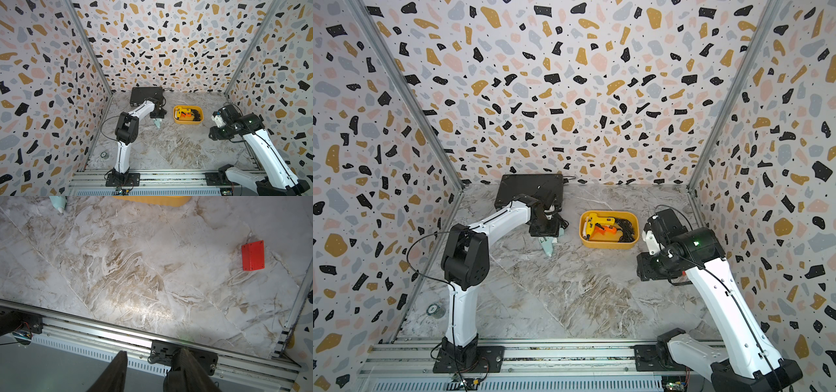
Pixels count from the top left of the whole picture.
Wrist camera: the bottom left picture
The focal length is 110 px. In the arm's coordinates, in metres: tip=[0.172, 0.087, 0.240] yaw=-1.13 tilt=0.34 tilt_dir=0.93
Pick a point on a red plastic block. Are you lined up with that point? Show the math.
Red plastic block: pixel (253, 255)
Going straight down, the gripper lands at: (168, 298)
Offset right in the image ≈ 0.188 m
Offset up in the image ≈ 0.104 m
Image right, in the arm's axes = (cos(yaw), sin(yaw)) = (cos(-1.13), sin(-1.13)) = (0.427, -0.904)
Image up, in the arm's axes = (-sin(yaw), cos(yaw)) = (0.904, 0.427)
Move = offset right · image right + offset up · image up = 0.188 · (0.427, -0.904) + 0.104 · (0.904, 0.427) = (0.174, -0.126) m
Target = tip + move = (0.172, 0.087) + (0.174, -0.126) = (0.346, -0.039) m
Length of the move = √(0.174² + (-0.126)²) = 0.215 m
Lined up (within 0.02 m)? 0.215 ≥ 0.02, so no
